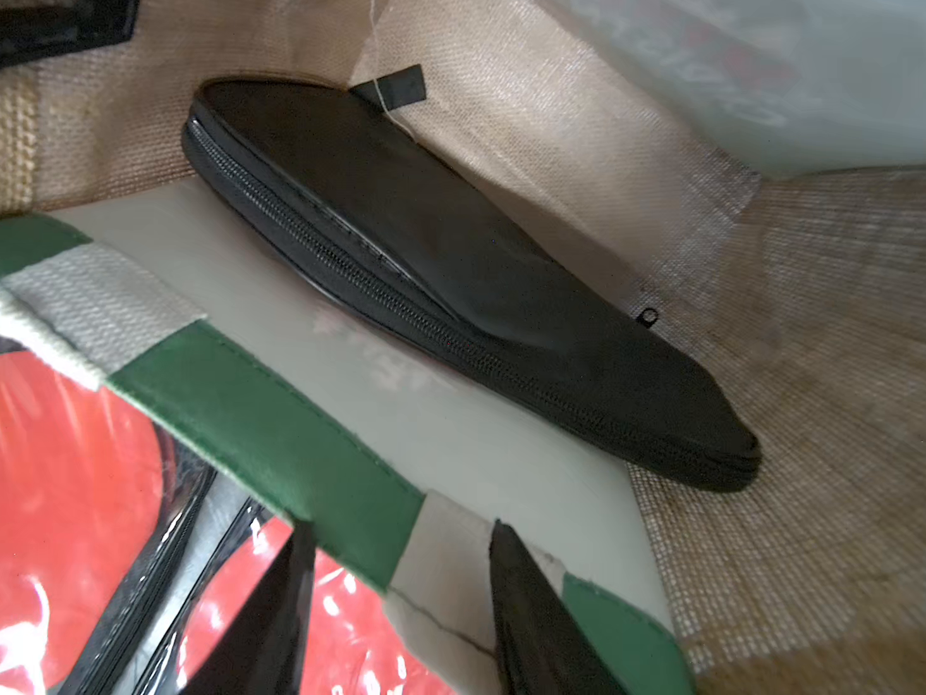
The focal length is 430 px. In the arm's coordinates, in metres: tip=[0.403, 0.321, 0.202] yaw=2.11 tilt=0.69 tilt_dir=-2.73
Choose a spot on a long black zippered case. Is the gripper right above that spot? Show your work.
Long black zippered case: at (377, 222)
Where the gripper would land: (382, 464)
Offset right in the image ≈ -0.007 m
Offset up in the image ≈ 0.091 m
Image right, in the arm's axes = (cos(yaw), sin(yaw)) = (cos(2.11), sin(2.11)) = (-0.513, 0.858)
Image up, in the arm's axes = (-sin(yaw), cos(yaw)) = (-0.858, -0.513)
Move = offset right × image right + offset up × image up = -0.007 × (-0.513, 0.858) + 0.091 × (-0.858, -0.513) = (-0.074, -0.053) m
New position = tip + move = (0.403, 0.321) + (-0.074, -0.053) = (0.329, 0.268) m
Length of the move = √((-0.074)² + (-0.053)²) = 0.091 m
Lined up (within 0.02 m)? 0.091 ≥ 0.02, so no
